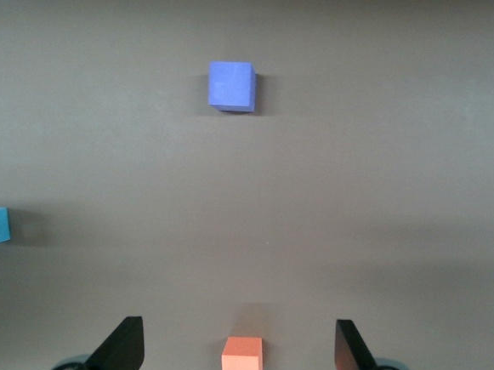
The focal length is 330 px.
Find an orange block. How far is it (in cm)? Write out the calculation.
Location: (242, 363)
Opposite edges: (221, 364), (263, 364)
Apparent size = 263 − 221 = 42 px
Actual size ≈ 6.8 cm
Distance from the camera = focal length × actual size / apparent size = 330 × 6.8 / 42 = 53.4 cm
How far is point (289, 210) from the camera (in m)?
0.543
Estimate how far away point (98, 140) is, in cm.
55.2
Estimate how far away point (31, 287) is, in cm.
60.4
